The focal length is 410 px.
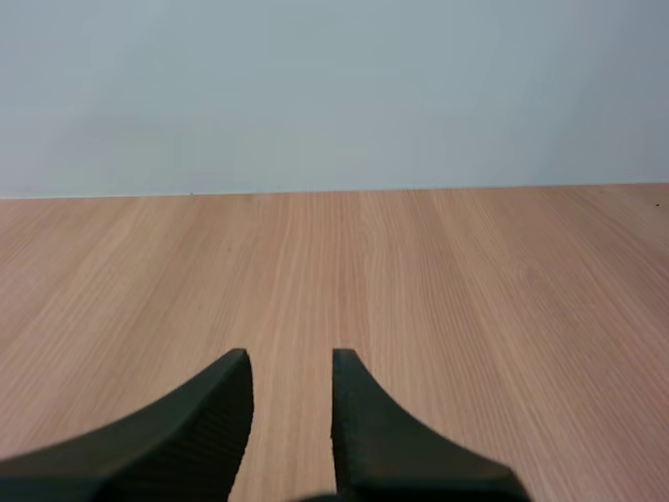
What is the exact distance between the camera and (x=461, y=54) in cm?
40.2

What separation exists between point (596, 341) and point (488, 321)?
74mm

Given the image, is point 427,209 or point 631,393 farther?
point 427,209

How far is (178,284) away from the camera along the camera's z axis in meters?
0.353

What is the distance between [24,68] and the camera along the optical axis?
405 millimetres

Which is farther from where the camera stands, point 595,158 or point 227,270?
point 595,158

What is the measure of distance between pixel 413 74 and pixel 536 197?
20.2 cm

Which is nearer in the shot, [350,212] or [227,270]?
[227,270]

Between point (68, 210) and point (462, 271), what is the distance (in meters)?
0.443

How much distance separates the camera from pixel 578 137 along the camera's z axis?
17.91 inches

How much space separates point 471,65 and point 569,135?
14.5 centimetres

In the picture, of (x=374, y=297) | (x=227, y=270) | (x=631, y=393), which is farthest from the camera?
(x=227, y=270)

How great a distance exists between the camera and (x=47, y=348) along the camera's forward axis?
0.294 meters

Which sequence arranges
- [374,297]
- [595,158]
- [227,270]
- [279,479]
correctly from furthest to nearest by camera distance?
[595,158]
[227,270]
[374,297]
[279,479]

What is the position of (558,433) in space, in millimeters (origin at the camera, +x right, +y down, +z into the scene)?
(128, 103, 232)

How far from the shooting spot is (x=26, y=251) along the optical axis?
1.315 feet

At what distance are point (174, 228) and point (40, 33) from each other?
22.0 cm

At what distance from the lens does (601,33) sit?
392 mm

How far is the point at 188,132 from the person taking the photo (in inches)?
17.61

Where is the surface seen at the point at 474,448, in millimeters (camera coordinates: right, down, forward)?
(77, 108, 226)

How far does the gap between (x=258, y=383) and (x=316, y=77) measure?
0.306m

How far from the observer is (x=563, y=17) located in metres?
0.383

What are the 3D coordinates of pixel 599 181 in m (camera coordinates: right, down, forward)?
(0.319, -0.090, 0.488)
